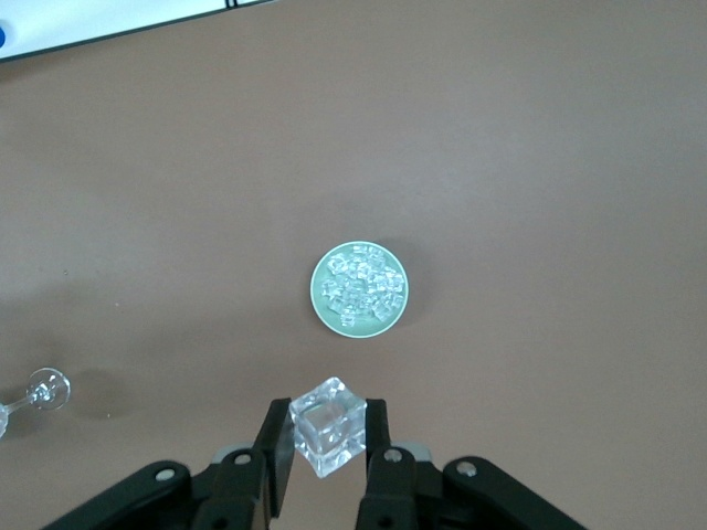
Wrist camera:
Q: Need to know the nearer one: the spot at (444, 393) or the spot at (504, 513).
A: Of the spot at (444, 393) and the spot at (504, 513), the lower depth value goes to the spot at (504, 513).
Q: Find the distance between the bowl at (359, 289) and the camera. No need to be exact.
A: The depth of the bowl at (359, 289) is 613 millimetres.
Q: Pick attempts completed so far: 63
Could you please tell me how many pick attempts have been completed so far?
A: 63 pick attempts
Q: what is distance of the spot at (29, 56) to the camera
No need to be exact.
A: The depth at the spot at (29, 56) is 643 millimetres.
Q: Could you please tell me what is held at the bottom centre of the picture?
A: It is a clear, ice-like cube held between the black gripper fingers.
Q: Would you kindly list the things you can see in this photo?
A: I can see a pale green dish of small clear cubes, a larger clear cube, a black gripper, part of a clear stemmed glass item, and part of a bright white panel with a dark edge.
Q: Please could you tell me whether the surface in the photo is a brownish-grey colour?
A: Yes, the surface is a brownish-grey colour.
